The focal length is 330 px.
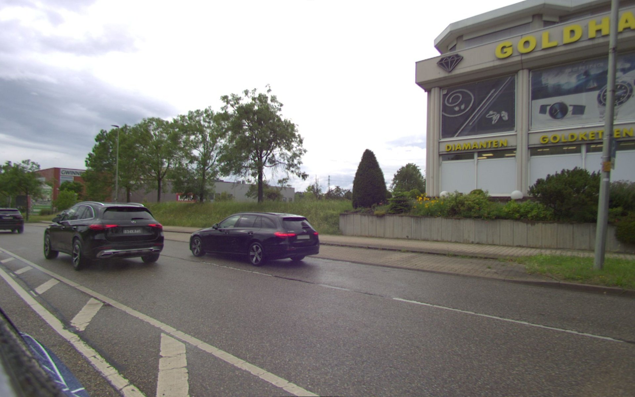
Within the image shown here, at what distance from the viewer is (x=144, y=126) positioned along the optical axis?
1635 inches

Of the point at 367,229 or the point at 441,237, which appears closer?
the point at 441,237

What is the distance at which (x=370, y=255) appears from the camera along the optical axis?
37.8 ft

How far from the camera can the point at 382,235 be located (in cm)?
1769

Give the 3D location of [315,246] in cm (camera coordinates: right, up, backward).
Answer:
(7, -113, -779)

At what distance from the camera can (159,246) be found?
285 inches

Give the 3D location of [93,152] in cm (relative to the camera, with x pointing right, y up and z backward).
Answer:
(-3261, 648, -4914)

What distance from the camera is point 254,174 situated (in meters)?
28.2

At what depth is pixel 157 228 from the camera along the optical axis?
731 centimetres

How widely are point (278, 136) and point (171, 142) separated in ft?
45.9

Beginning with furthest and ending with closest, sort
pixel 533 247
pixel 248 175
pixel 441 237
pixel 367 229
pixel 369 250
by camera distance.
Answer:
pixel 248 175
pixel 367 229
pixel 441 237
pixel 533 247
pixel 369 250

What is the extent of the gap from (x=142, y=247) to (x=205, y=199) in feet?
95.1

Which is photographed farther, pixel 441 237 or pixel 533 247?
pixel 441 237

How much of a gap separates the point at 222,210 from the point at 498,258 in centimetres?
2488

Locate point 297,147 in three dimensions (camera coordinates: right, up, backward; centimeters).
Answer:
(-148, 466, -3164)

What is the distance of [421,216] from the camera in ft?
54.4

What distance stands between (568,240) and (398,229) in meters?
6.97

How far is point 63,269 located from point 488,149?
809 inches

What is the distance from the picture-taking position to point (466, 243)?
49.1 ft

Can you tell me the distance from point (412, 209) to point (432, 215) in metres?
1.63

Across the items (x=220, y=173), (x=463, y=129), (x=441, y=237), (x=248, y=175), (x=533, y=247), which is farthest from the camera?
(x=220, y=173)

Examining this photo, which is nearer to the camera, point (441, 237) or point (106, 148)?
point (441, 237)

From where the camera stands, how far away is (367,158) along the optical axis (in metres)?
20.7
